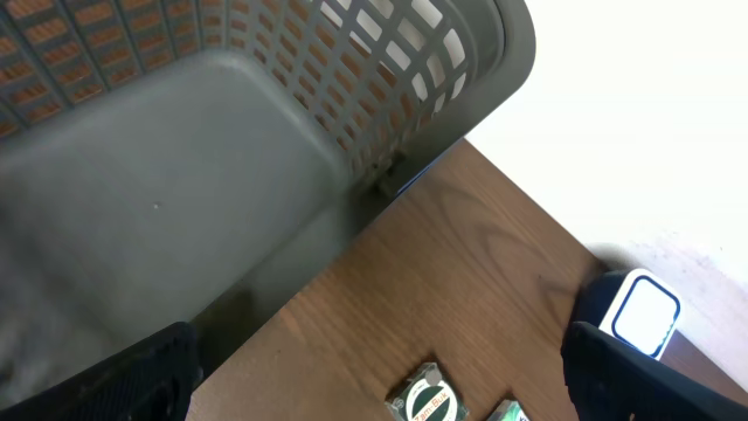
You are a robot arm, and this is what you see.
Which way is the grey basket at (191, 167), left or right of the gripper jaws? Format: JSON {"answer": "left"}
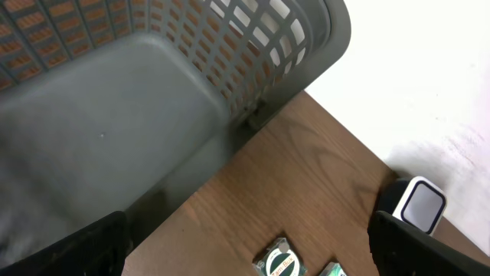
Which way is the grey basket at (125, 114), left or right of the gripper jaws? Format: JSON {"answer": "left"}
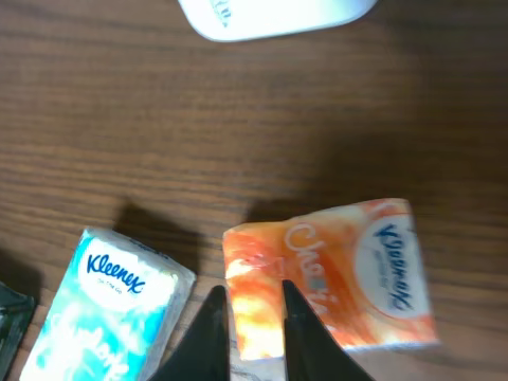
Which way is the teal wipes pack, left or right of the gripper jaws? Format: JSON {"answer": "left"}
